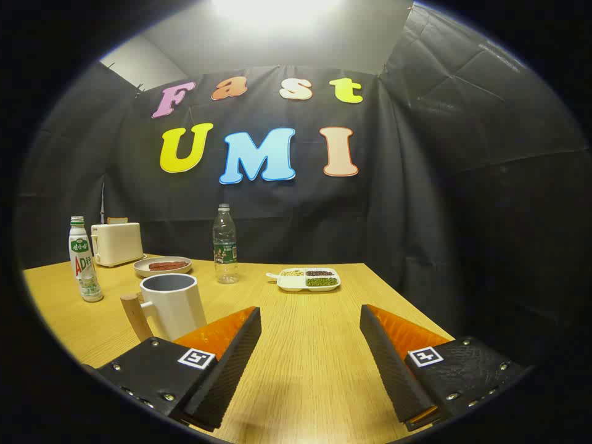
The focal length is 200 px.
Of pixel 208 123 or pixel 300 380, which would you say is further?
pixel 208 123

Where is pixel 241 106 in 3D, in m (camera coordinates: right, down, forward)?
(-0.305, -0.705, 0.882)

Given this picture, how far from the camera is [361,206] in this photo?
2.721 feet

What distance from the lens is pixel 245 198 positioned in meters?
0.862

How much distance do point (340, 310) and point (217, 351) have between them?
306mm

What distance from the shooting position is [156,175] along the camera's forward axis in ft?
2.840

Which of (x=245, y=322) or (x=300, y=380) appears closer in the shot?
(x=245, y=322)

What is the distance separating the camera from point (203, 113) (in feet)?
2.896

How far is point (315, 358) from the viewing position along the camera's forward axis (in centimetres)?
19.7

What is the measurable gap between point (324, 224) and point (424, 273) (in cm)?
47.0

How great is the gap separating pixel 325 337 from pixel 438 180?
2.183ft

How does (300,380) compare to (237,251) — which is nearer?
(300,380)

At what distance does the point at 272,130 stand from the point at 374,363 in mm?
1008

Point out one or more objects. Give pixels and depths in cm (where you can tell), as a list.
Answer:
- white tray (309,279): 47.8 cm
- white juice bottle (83,259)
- shallow plate (162,267)
- wooden table (308,370): 17.2 cm
- cream toaster (116,243)
- white cup (172,305): 17.9 cm

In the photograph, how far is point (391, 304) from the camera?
13.30 inches

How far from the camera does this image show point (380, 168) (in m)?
0.781

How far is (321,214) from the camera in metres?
0.850

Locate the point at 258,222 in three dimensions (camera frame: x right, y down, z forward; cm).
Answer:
(-16.1, 0.4, 85.8)
